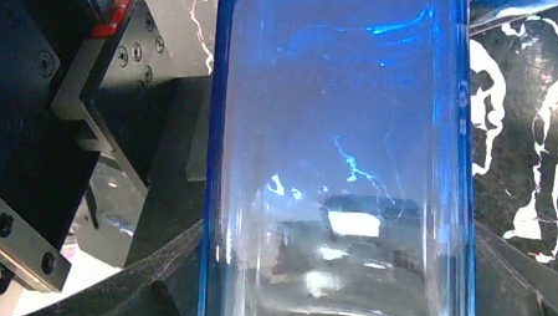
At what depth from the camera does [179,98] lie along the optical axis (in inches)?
8.20

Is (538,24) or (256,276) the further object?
(538,24)

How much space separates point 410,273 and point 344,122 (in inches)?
1.42

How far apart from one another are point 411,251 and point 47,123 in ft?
0.344

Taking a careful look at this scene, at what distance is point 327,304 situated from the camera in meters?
0.116

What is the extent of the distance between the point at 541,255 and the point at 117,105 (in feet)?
0.684

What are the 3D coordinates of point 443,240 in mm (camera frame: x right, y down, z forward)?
(36, 18, 113)

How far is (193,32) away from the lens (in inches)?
13.86

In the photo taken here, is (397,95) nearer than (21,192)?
Yes

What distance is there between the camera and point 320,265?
11.8 centimetres

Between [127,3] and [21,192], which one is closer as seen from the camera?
[21,192]

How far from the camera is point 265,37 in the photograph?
0.126 m

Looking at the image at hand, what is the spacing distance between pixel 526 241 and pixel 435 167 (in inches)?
6.72

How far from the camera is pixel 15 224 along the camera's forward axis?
0.143 meters

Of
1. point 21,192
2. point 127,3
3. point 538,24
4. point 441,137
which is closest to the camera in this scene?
point 441,137

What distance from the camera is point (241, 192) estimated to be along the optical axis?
122 mm

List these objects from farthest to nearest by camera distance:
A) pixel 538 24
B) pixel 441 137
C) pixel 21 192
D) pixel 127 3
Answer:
1. pixel 538 24
2. pixel 127 3
3. pixel 21 192
4. pixel 441 137

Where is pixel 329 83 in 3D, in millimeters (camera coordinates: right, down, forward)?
(12, -17, 122)

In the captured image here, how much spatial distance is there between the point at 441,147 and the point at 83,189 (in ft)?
0.366

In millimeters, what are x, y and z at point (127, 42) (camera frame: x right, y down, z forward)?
(-47, -36, 175)

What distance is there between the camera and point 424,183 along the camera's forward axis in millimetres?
116

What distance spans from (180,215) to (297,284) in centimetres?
6.2

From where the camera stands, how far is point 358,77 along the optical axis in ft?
0.399
